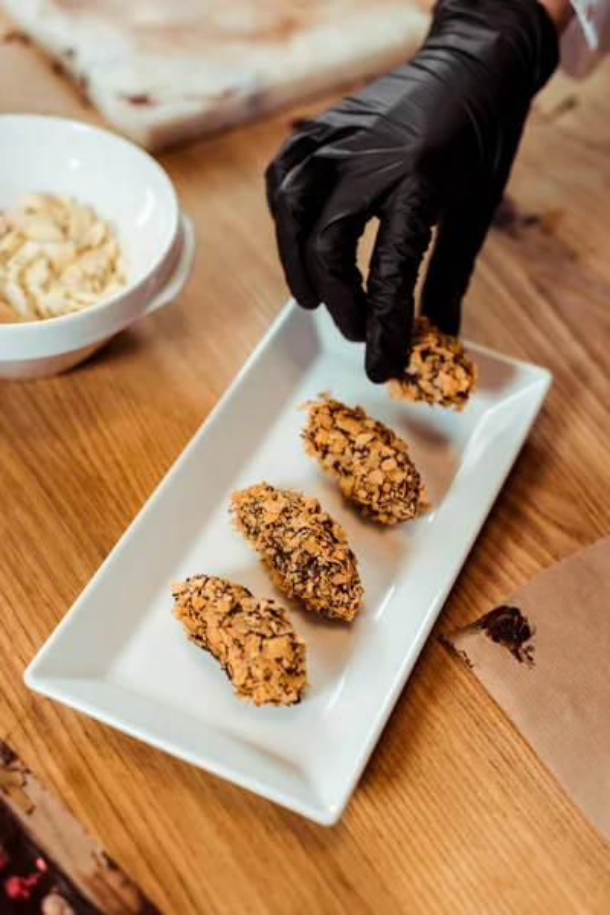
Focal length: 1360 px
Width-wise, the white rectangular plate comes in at 14.1 centimetres.
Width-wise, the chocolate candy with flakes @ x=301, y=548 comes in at 3.7 centimetres.
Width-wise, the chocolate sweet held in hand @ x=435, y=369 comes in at 4.2 centimetres.
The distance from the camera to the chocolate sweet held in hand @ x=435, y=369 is 66.1 centimetres.
